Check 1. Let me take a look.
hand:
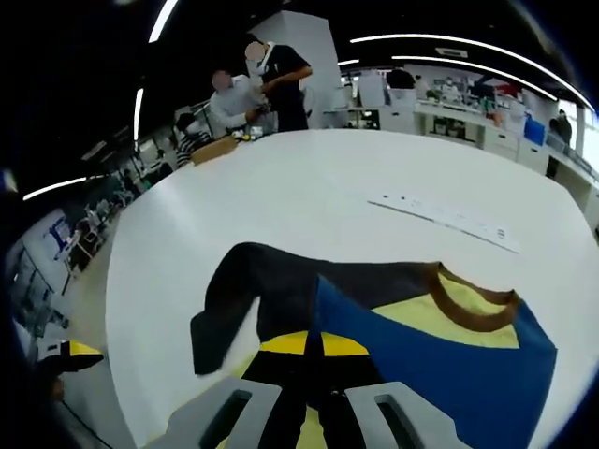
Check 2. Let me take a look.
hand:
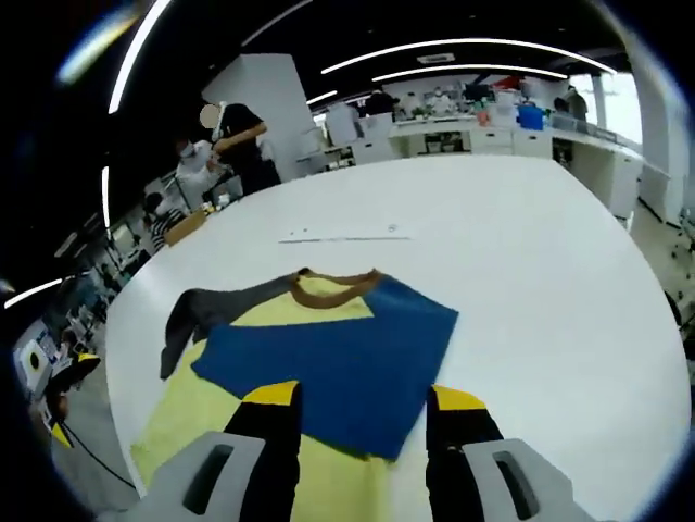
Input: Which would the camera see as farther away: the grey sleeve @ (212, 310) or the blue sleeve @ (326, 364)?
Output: the grey sleeve
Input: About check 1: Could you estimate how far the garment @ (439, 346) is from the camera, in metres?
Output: 0.134 m
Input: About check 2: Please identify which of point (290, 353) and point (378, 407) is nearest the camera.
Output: point (378, 407)
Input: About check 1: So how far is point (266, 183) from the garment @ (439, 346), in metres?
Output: 0.504 m
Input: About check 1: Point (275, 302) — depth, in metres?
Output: 0.209 m
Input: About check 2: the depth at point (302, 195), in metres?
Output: 0.762 m
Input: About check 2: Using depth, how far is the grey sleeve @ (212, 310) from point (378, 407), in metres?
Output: 0.319 m
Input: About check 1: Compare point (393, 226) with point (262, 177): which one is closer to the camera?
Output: point (393, 226)
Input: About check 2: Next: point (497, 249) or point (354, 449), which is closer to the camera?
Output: point (354, 449)
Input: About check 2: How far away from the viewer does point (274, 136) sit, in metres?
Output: 2.188 m
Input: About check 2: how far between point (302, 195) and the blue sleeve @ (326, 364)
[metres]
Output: 0.696 m
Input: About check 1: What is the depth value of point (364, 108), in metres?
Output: 1.792 m
